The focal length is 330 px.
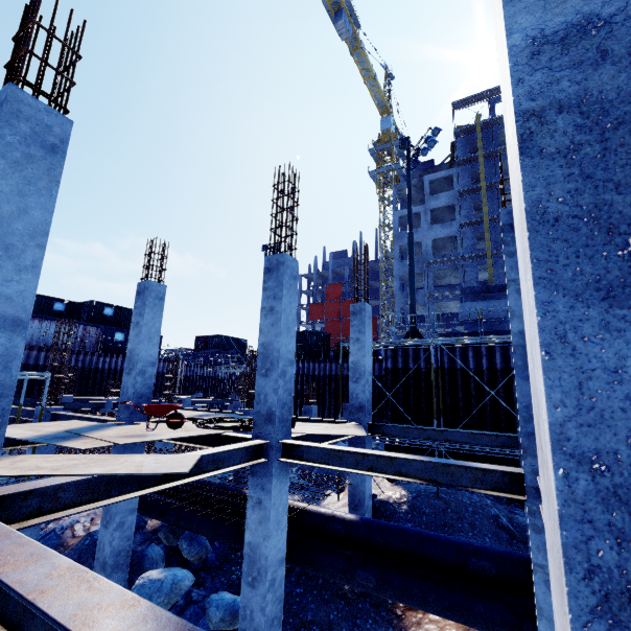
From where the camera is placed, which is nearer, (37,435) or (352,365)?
(37,435)

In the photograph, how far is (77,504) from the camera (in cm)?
403

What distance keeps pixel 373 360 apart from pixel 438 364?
32.9 ft

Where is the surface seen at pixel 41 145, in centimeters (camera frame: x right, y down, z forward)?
(-303, -188, 374)

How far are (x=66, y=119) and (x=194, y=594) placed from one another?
10.6 metres

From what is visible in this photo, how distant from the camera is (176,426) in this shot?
24.9ft

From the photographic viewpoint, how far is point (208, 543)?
415 inches

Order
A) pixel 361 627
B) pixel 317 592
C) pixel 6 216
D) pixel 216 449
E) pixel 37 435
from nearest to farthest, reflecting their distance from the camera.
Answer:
pixel 6 216
pixel 216 449
pixel 37 435
pixel 361 627
pixel 317 592

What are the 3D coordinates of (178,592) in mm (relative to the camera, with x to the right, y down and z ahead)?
(-3337, 6757, 8230)

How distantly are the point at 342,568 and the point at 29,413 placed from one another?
12.7m

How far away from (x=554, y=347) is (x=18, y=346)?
446 cm

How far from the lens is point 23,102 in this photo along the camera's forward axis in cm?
363

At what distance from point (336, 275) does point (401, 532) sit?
7215 cm

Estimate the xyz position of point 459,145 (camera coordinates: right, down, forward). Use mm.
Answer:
(17747, -20935, 40818)

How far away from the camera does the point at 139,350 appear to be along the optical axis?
9794 mm

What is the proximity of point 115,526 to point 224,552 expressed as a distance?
3.43 meters

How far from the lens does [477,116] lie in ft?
124

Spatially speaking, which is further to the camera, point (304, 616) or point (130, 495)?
point (304, 616)

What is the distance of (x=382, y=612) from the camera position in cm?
831

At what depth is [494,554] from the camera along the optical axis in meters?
6.71

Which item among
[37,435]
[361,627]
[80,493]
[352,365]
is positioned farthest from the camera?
[352,365]

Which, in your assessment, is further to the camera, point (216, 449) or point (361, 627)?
point (361, 627)

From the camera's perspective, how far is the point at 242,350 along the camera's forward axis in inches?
2173
